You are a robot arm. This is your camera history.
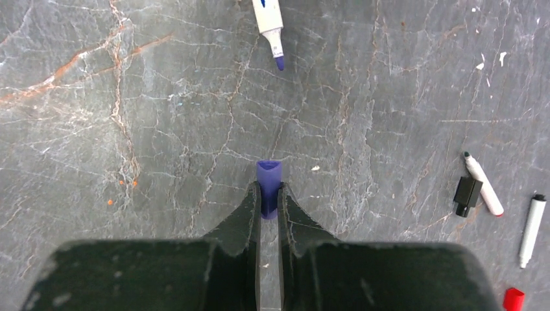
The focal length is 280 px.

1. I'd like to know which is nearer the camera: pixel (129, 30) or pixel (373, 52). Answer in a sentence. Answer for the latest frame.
Between pixel (129, 30) and pixel (373, 52), the one more in the foreground is pixel (129, 30).
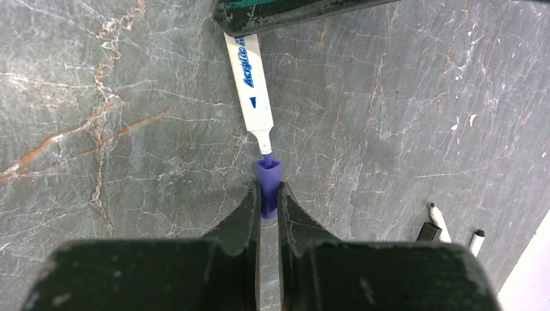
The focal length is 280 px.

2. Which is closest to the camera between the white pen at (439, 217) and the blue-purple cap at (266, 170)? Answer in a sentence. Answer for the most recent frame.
Depth-wise, of the white pen at (439, 217) and the blue-purple cap at (266, 170), the nearer is the blue-purple cap.
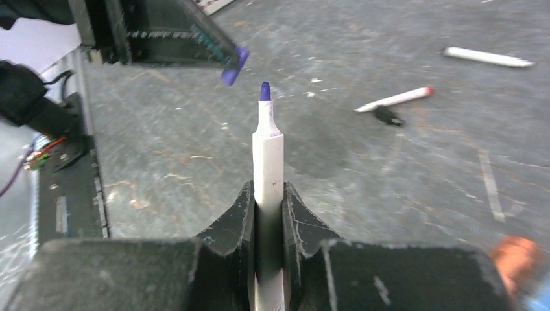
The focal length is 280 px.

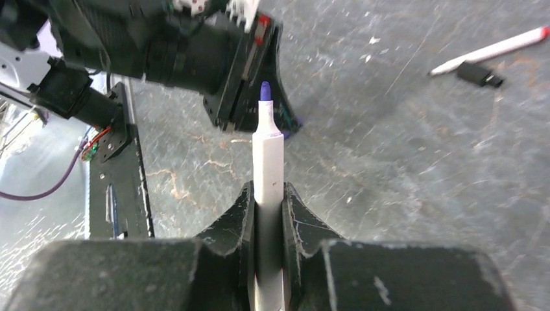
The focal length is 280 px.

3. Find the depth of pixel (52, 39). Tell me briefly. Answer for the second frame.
Pixel (52, 39) appears at a camera distance of 9.5 centimetres.
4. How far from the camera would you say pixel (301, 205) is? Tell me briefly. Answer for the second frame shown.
The camera's distance to pixel (301, 205) comes out to 17.5 centimetres.
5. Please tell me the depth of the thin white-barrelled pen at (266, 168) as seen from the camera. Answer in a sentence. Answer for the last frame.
In camera coordinates, the thin white-barrelled pen at (266, 168) has a depth of 10.9 centimetres.
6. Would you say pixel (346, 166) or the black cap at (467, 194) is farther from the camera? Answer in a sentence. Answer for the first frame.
Seen from the camera, of pixel (346, 166) and the black cap at (467, 194) the further one is the black cap at (467, 194).
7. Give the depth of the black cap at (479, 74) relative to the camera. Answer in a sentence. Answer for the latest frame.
As far as I can tell, the black cap at (479, 74) is 22.7 centimetres from the camera.
